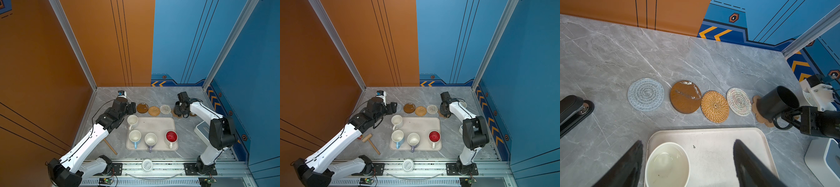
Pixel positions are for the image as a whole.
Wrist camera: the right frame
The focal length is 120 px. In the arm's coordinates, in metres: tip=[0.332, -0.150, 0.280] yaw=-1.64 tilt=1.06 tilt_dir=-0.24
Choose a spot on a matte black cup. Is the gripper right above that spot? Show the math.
Matte black cup: at (777, 101)
Going straight down, the gripper lands at: (657, 157)
Offset right in the picture ≈ 0.353 m
Offset up in the picture ≈ 0.140 m
Picture right, in the arm's axes = (cos(yaw), sin(yaw)) = (cos(-1.64), sin(-1.64)) = (-0.069, -0.998)
Picture up, in the arm's axes = (-sin(yaw), cos(yaw)) = (0.998, -0.069)
Move = offset right × picture right + offset up × picture up = 0.353 × (-0.069, -0.998) + 0.140 × (0.998, -0.069) = (0.115, -0.362) m
New position = tip + move = (0.332, -0.150) + (0.115, -0.362) = (0.447, -0.512) m
Length of the move = √(0.115² + (-0.362)²) = 0.380 m
Lined up (within 0.02 m)? 0.380 ≥ 0.02, so no
